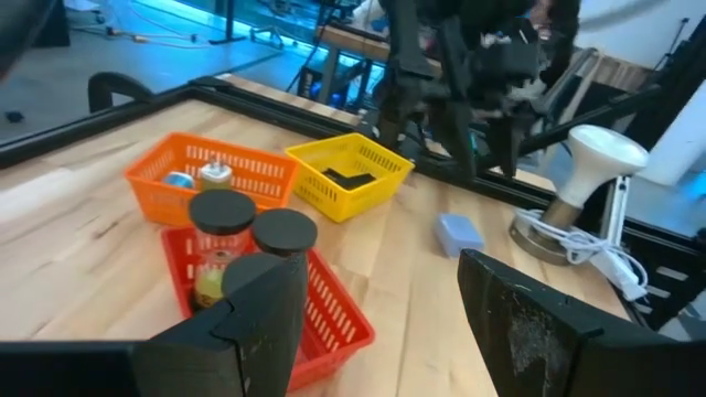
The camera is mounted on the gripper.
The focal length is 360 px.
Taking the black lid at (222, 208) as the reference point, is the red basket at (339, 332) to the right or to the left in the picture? Right
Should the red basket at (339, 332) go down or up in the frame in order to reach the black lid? Up
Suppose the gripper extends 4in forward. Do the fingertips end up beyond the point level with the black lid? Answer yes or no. No
